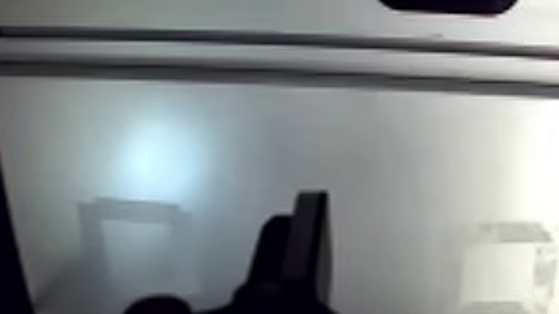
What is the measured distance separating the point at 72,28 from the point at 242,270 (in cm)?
23.7

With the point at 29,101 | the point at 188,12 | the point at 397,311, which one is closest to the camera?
the point at 188,12

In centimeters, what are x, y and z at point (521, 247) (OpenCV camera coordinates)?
(19.3, 7.4, 57.4)

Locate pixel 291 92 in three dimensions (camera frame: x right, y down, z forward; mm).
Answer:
(8, -46, 533)

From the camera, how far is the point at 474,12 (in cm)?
48.6

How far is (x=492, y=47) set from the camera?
51.5 cm

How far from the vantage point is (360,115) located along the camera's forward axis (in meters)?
0.536

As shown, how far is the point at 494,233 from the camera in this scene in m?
0.571

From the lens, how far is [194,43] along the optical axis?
0.538m

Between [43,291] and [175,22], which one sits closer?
[175,22]

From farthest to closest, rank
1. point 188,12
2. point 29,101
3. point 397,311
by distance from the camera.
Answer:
point 397,311, point 29,101, point 188,12

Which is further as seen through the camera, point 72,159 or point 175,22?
point 72,159

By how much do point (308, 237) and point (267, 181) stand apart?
0.426 meters

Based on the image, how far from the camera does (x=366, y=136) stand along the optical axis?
543 mm

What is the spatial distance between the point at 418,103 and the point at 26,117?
0.306m

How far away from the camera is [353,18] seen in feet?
1.687

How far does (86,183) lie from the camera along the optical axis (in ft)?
1.935

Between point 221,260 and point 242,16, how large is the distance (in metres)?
0.206

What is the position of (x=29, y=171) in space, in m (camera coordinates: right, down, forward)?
(-0.207, 0.013, 0.591)

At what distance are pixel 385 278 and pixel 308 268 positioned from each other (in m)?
0.477

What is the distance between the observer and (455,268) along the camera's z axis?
1.932 feet

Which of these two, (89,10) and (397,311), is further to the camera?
(397,311)

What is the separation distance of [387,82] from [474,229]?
14.2 centimetres
